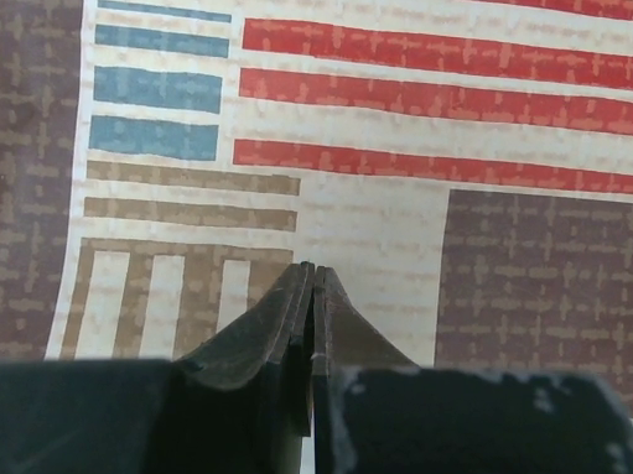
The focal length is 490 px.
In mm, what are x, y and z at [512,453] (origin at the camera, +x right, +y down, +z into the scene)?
(12, 14, 30)

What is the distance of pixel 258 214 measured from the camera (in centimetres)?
18.3

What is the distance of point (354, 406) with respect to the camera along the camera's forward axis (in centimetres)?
3.2

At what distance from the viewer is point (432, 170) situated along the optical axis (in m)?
0.186

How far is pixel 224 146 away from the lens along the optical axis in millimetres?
180

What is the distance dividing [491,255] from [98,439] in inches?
7.01

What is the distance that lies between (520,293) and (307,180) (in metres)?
0.096

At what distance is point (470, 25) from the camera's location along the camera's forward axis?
18.2 centimetres

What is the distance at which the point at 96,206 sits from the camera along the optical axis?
179mm

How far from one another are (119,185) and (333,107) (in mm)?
85

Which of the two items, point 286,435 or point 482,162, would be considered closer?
point 286,435

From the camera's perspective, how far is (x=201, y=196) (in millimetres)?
181

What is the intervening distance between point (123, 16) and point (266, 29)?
5.2cm

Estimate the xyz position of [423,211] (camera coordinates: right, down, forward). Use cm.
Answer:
(4.0, -0.9, 18.6)

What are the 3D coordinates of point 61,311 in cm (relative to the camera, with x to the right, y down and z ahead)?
(-9.6, 2.8, 18.1)

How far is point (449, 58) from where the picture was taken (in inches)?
7.18

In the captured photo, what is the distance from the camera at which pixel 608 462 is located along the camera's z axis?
0.030m

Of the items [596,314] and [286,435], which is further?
[596,314]

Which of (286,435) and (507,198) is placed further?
(507,198)

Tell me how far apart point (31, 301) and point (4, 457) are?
0.173 metres

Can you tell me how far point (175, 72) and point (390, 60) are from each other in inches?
3.16
